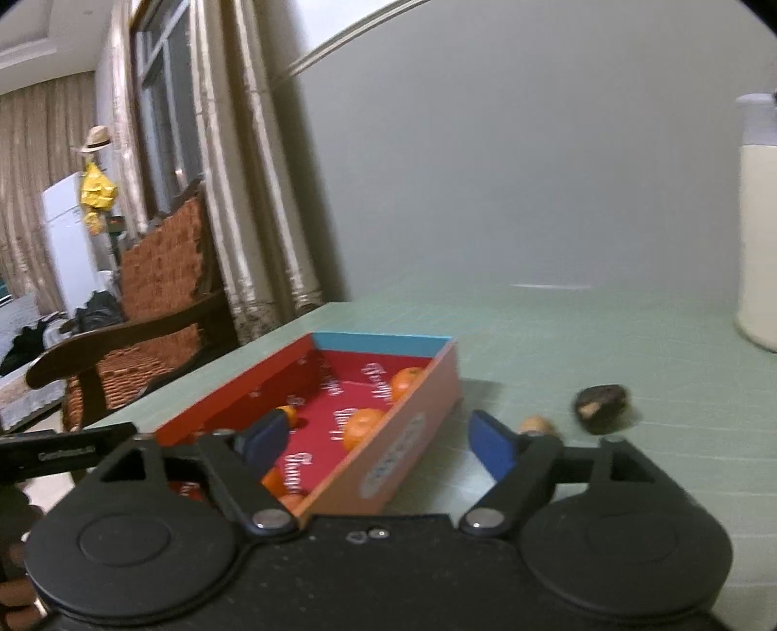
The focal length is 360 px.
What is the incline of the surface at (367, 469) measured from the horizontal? 88°
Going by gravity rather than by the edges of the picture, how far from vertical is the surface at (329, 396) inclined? 89°
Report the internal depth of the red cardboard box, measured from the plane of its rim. 5.5 cm
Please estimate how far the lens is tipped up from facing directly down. 72°
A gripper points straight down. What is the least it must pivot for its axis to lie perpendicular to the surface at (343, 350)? 86°
